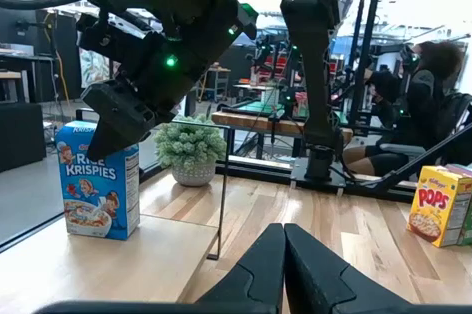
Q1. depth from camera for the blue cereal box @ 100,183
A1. 36.2 centimetres

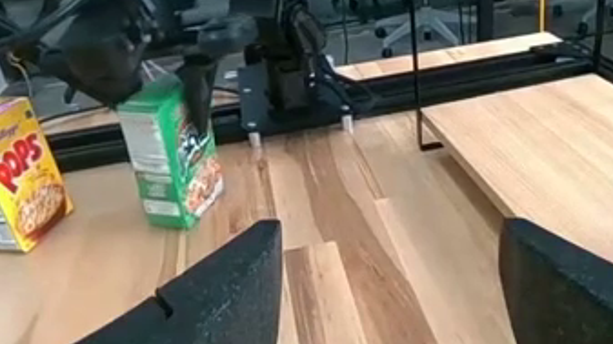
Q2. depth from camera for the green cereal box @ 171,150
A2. 49.4 centimetres

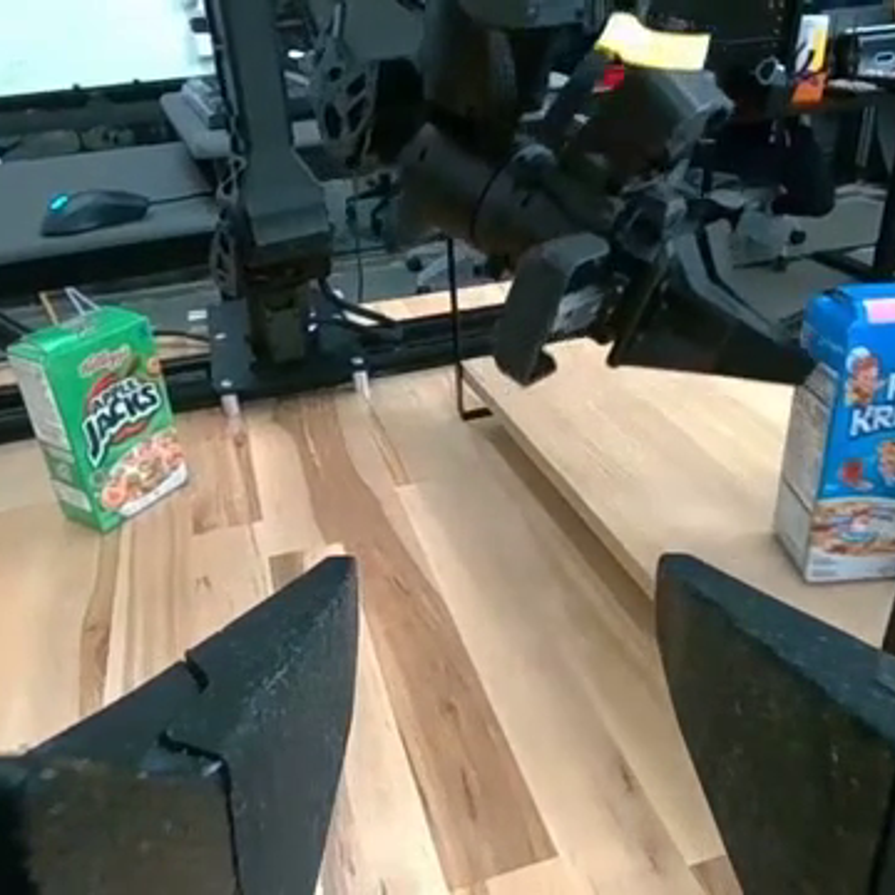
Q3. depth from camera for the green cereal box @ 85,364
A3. 45.6 centimetres

